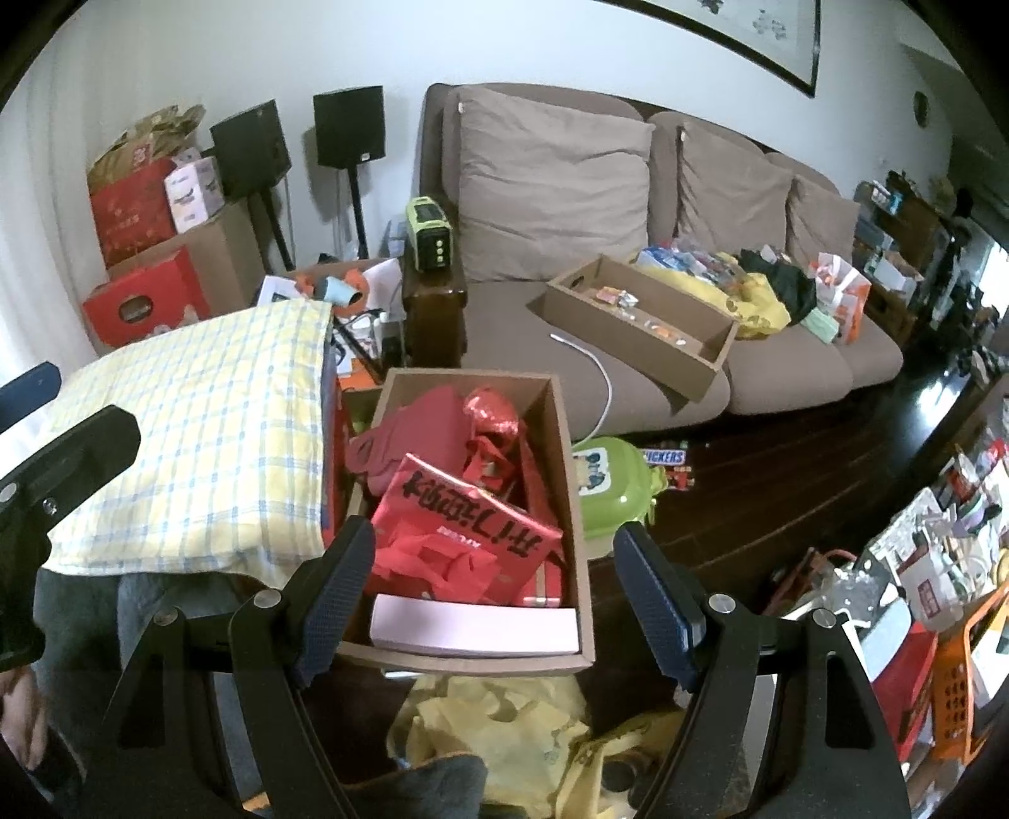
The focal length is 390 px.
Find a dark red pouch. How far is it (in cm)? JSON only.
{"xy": [429, 435], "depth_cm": 36.4}
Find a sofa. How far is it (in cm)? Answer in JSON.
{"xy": [567, 194], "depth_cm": 82.8}
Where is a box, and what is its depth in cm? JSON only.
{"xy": [569, 504], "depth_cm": 40.2}
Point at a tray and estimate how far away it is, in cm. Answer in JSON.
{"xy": [637, 328], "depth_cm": 64.8}
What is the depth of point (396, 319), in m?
0.713
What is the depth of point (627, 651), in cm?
70.6
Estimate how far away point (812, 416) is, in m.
1.214
